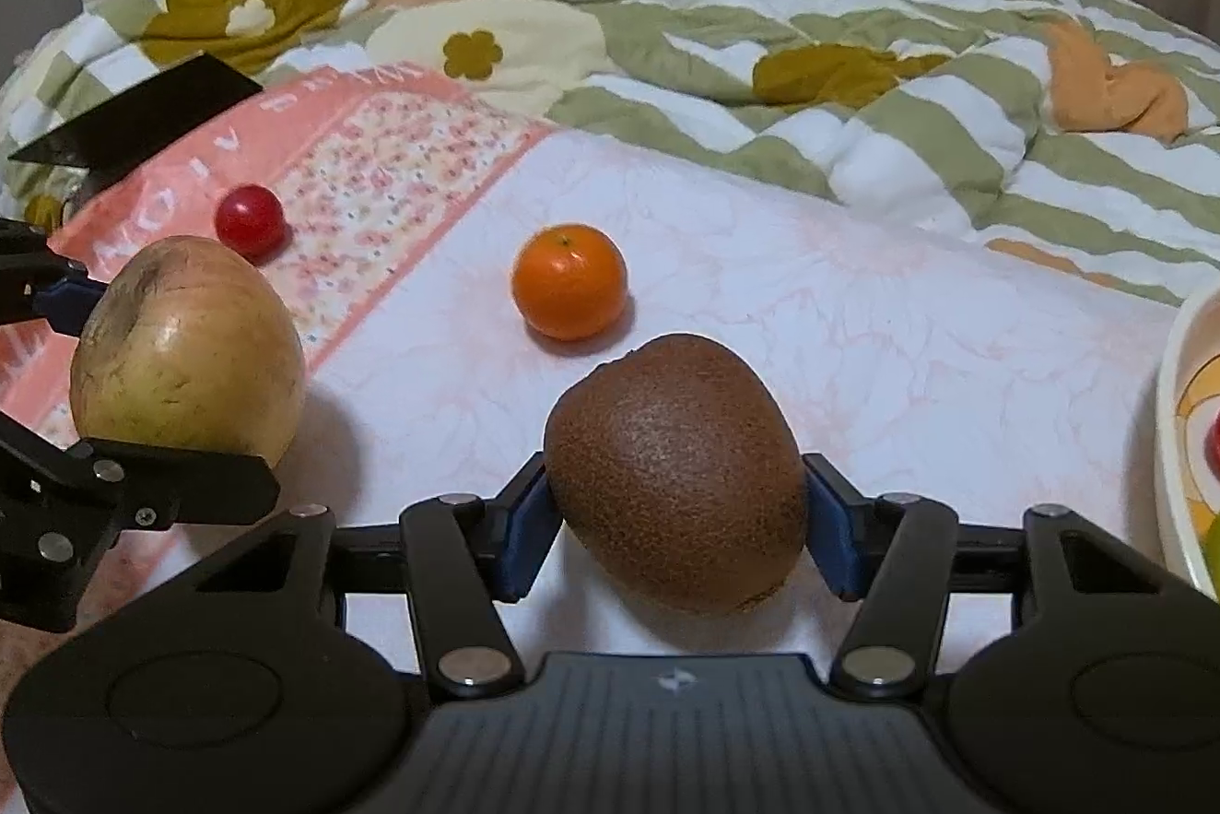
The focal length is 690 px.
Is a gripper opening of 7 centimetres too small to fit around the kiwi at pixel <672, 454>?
No.
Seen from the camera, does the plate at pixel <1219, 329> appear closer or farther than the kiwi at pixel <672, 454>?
Farther.
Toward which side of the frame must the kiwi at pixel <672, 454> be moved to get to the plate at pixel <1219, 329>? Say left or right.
Right.
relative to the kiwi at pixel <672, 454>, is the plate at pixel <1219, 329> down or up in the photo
Up.
